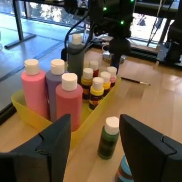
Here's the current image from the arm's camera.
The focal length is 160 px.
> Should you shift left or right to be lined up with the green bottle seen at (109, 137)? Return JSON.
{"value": "right"}
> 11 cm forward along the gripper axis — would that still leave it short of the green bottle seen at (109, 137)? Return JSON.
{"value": true}
